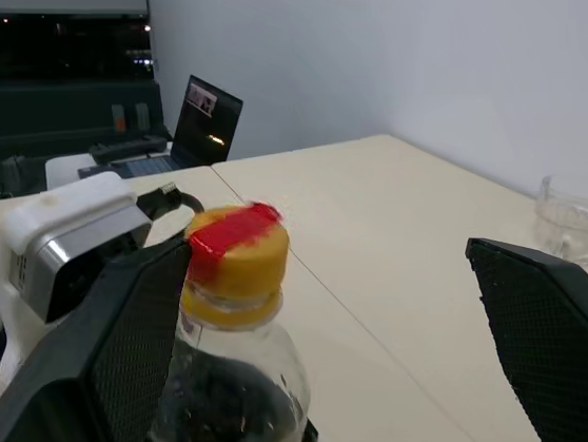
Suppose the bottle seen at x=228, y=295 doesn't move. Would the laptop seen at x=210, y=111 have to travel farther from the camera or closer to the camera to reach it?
closer
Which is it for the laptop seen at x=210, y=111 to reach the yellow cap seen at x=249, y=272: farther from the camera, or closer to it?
closer
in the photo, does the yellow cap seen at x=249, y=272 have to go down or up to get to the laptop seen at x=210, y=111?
up
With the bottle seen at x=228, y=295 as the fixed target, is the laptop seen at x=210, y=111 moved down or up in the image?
down
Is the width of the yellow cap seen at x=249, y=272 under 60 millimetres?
yes
